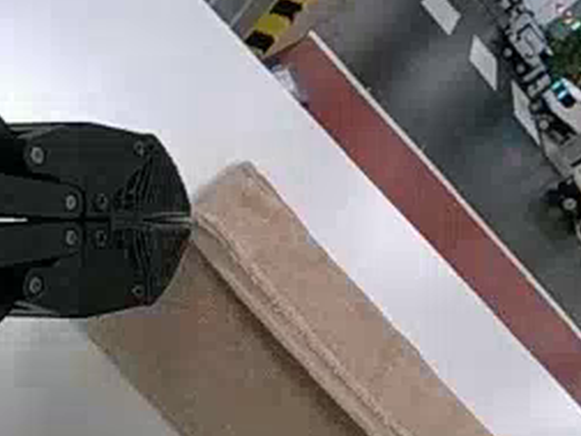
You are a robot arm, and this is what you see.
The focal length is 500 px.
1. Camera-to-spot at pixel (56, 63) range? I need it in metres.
0.4
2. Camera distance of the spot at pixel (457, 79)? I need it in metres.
5.0
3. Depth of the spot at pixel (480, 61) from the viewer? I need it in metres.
6.5
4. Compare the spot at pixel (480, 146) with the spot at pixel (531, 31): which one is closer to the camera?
spot at pixel (480, 146)
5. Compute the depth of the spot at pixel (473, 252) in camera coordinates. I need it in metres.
2.8
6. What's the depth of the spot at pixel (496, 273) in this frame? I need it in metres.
2.9
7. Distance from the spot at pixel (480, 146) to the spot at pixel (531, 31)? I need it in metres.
5.9
